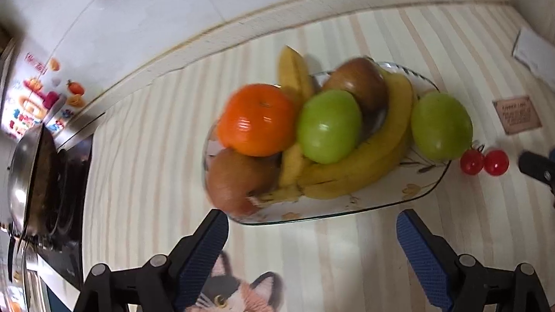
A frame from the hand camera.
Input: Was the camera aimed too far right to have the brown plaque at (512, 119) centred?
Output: no
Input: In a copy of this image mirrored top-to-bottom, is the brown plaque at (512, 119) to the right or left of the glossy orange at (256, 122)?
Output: right
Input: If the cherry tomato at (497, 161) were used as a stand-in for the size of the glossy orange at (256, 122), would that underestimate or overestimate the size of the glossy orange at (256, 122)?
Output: underestimate
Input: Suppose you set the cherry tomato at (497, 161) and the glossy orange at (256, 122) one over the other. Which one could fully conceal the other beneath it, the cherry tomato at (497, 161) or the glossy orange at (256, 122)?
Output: the glossy orange
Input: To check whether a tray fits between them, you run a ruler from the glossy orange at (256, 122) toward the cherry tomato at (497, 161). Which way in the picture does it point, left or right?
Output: right
